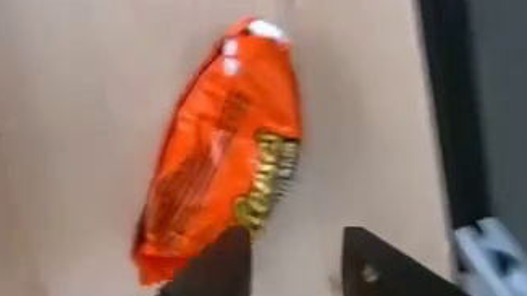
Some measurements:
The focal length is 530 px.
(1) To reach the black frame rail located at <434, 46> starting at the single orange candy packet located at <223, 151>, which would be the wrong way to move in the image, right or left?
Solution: Left
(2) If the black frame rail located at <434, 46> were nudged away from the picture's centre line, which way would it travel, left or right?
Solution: Right
